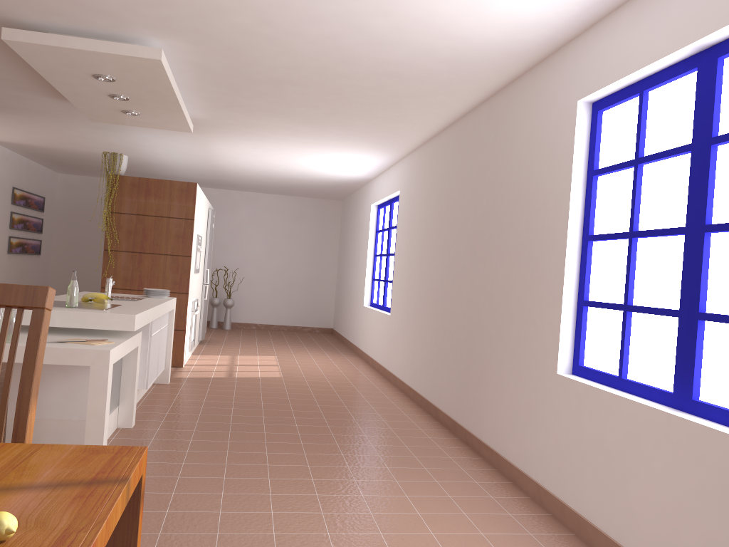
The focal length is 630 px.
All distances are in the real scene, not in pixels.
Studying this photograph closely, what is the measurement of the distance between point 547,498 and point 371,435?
155 centimetres

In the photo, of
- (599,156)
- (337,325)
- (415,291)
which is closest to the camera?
(599,156)

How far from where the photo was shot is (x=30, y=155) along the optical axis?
30.0 feet

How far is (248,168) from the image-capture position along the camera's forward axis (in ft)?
28.8

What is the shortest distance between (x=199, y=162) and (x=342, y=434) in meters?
5.26

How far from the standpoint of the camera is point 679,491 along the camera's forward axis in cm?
233

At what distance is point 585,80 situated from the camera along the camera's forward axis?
3.24 m

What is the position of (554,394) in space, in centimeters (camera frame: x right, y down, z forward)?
(100, 64, 332)

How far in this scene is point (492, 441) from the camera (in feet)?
13.4

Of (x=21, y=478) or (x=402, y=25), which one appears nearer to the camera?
(x=21, y=478)

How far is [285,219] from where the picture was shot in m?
11.7

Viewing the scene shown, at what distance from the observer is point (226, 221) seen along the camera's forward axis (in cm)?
1149

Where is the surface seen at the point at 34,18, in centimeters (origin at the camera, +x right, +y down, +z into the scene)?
(-194, -149, 370)

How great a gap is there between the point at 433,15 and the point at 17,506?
2.94 m

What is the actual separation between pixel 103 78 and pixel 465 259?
9.50 ft

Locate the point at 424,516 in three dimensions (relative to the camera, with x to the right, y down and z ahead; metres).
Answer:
(0.29, 1.18, 3.06)

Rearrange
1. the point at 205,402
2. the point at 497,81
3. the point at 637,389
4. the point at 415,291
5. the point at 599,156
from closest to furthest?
the point at 637,389 → the point at 599,156 → the point at 497,81 → the point at 205,402 → the point at 415,291

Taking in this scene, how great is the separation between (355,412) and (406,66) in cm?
278

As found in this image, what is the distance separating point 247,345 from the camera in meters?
9.09

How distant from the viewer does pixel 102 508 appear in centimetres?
103

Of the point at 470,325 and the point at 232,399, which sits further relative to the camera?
the point at 232,399

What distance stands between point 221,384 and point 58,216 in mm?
6677

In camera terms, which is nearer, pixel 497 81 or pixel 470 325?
pixel 497 81
